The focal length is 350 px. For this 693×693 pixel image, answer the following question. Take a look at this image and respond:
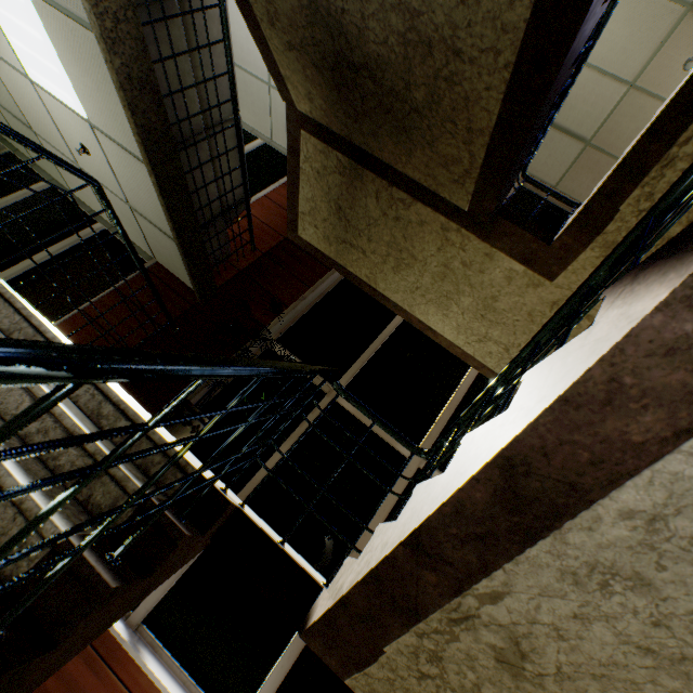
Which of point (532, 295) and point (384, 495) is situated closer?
point (384, 495)

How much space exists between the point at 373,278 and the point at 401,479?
2798 millimetres

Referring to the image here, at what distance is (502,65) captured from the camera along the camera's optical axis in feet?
6.11

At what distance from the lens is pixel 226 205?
4629 mm

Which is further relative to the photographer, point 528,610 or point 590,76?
point 590,76

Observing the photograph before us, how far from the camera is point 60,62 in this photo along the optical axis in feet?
9.99

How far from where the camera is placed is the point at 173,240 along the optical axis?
4.21 metres

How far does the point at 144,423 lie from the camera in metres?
0.81

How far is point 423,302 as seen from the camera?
4809 millimetres

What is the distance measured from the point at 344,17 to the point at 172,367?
2.74m

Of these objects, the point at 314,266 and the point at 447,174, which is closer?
the point at 447,174

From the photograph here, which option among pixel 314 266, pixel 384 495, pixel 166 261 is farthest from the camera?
pixel 314 266

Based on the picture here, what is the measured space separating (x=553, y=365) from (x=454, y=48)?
2.02 m

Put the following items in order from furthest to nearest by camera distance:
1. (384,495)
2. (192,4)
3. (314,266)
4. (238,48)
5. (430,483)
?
(238,48) > (314,266) > (192,4) > (384,495) > (430,483)

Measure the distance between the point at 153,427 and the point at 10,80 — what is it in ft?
18.9

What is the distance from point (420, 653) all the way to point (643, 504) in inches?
37.1

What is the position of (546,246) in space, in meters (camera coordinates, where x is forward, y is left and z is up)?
(3.26, -1.88, 0.94)

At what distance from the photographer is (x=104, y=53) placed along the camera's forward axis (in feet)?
7.86

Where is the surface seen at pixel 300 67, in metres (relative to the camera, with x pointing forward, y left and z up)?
(3.14, 0.42, 2.52)

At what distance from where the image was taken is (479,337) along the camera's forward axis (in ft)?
15.1

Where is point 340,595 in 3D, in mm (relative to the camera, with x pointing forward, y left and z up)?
(1337, 23, -959)

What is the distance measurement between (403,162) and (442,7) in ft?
5.38

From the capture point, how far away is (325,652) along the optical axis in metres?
1.46
